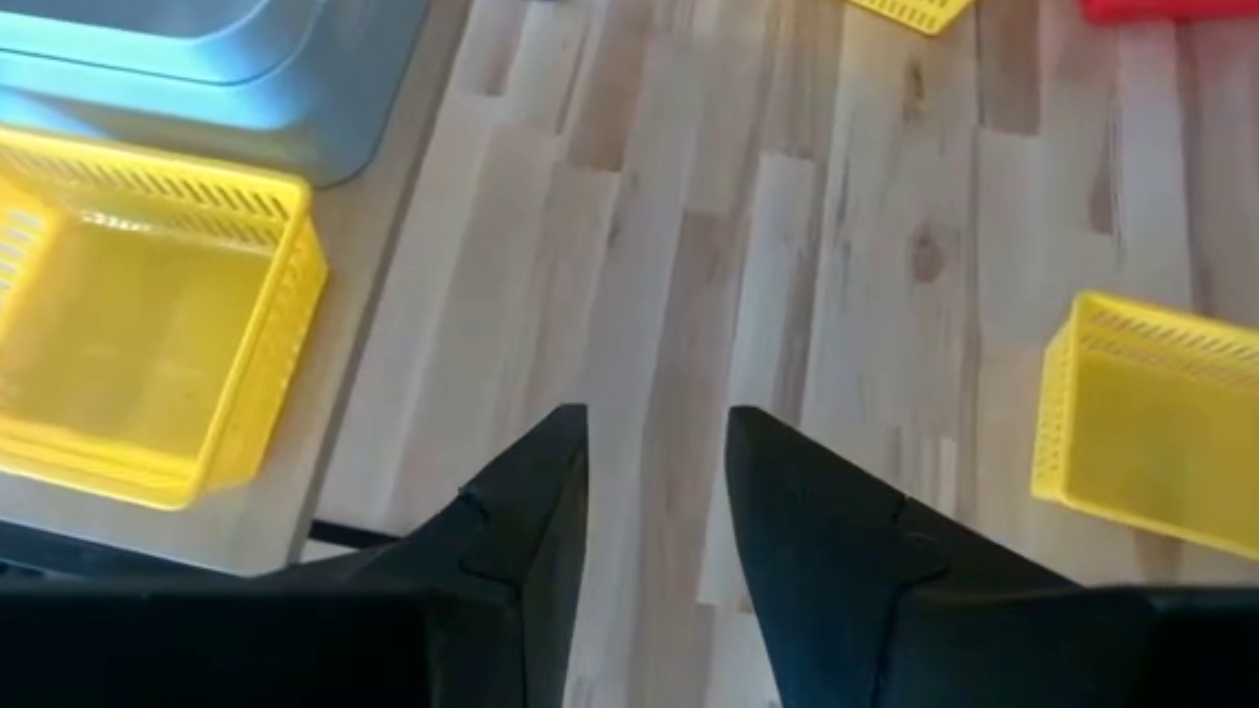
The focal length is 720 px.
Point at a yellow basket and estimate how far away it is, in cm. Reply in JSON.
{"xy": [109, 266], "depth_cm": 29.7}
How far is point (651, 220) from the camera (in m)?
0.46
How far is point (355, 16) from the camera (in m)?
0.27
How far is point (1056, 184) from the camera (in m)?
0.46
